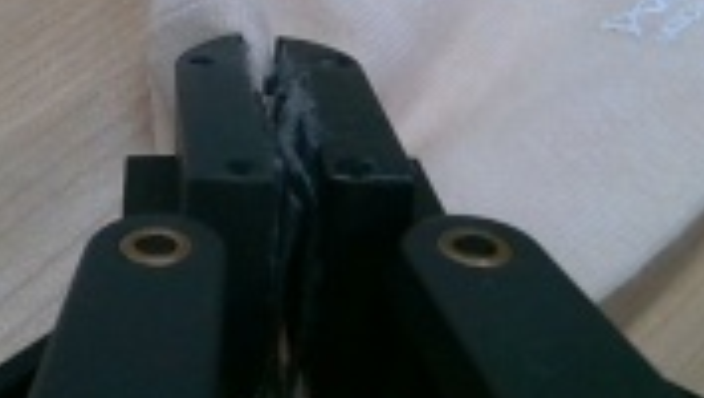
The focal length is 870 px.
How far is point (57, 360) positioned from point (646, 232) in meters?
0.088

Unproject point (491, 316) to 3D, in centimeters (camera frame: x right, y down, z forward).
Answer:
(1.0, 0.9, 6.9)

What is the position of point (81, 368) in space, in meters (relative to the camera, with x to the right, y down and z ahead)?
(-0.019, 0.012, 0.059)

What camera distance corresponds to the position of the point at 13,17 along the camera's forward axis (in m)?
0.122

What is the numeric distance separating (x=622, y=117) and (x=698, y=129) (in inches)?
0.87

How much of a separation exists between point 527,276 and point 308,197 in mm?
22

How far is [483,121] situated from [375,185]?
0.147 feet

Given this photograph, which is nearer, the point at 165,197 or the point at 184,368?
the point at 184,368

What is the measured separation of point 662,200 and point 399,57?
0.133 feet

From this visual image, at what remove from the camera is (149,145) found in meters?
0.118

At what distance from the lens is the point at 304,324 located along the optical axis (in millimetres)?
85

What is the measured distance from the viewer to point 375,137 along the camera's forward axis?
0.281 feet

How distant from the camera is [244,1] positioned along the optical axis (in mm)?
113

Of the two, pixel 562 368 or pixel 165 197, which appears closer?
pixel 562 368

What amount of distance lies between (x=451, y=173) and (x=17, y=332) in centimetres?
5.8

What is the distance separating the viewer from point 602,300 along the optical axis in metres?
0.118

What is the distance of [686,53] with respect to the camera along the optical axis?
0.480ft

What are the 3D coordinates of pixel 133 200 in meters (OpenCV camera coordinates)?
(-0.022, 0.000, 0.086)

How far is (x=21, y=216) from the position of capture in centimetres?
11.0

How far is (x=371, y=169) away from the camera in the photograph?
81 millimetres
